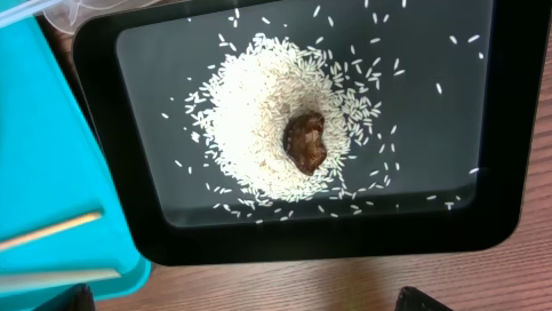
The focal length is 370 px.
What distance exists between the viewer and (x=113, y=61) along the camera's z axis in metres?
0.266

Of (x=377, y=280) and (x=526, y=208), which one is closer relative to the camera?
(x=526, y=208)

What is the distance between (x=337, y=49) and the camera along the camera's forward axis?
0.257m

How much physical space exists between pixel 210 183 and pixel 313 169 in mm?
86

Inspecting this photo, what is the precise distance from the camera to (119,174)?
0.907 ft

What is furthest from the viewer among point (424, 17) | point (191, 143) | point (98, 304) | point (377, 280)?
point (98, 304)

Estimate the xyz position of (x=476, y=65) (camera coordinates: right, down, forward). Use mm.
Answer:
(131, -59, 258)

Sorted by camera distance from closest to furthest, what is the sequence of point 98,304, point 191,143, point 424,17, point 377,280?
point 424,17 → point 191,143 → point 377,280 → point 98,304

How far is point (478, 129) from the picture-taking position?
0.902ft

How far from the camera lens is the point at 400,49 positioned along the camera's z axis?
0.839 ft

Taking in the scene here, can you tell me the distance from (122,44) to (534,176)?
31.7 cm

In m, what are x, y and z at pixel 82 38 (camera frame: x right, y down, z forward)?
(-0.130, -0.079, 0.240)

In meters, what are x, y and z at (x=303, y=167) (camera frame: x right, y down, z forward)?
(0.018, 0.009, 0.260)

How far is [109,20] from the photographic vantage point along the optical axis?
24.8 cm

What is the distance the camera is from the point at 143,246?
0.943 feet

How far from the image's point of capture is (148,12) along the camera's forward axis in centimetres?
25.1

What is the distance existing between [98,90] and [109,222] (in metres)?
0.126

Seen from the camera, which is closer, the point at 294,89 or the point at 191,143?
the point at 294,89

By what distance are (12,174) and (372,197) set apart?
310mm

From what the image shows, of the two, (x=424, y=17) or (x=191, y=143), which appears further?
(x=191, y=143)

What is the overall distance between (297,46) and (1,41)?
0.727ft

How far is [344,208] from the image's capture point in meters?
0.304

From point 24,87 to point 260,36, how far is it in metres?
0.190
